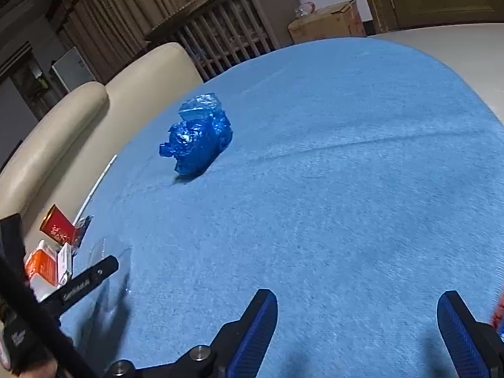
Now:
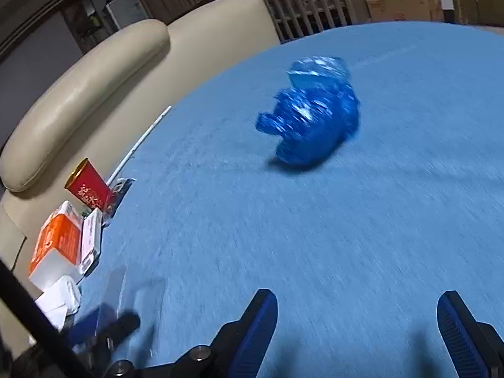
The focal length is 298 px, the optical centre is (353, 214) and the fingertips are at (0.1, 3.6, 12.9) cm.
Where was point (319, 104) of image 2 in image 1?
[194, 129]
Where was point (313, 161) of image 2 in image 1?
[198, 169]
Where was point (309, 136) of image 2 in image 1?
[189, 152]
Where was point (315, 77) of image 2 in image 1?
[196, 111]
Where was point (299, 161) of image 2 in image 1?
[187, 170]
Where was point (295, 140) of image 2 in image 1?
[181, 157]
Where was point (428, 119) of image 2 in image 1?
[275, 121]
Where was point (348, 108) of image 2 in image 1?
[220, 128]
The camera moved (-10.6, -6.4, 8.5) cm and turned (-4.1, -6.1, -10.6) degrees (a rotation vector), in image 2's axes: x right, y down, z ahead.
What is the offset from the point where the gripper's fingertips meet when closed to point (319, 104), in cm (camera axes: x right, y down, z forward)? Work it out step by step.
In image 1: (194, 129)
Lens distortion: too large to triangulate
Depth ≈ 23.7 cm
Right of the camera ≈ -2.9 cm
Down from the camera ≈ -9.3 cm
From the fingertips = (right, down, depth) − fingertips = (-2.9, -9.3, 23.7) − (0.1, 3.6, 12.9) = (-3.0, -12.9, 10.8) cm
Between the fingers? no
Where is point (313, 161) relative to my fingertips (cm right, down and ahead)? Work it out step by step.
In image 1: (198, 169)
Lens distortion: too large to triangulate
Depth ≈ 25.7 cm
Right of the camera = (x − centre x) × depth ÷ focal length = (313 − 353) × 25.7 ÷ 298 = -3.4 cm
Down from the camera = (y − centre y) × depth ÷ focal length = (161 − 214) × 25.7 ÷ 298 = -4.6 cm
From the fingertips = (right, down, depth) − fingertips = (-3.4, -4.6, 25.7) − (0.1, 3.6, 12.9) = (-3.5, -8.2, 12.8) cm
Between the fingers? no
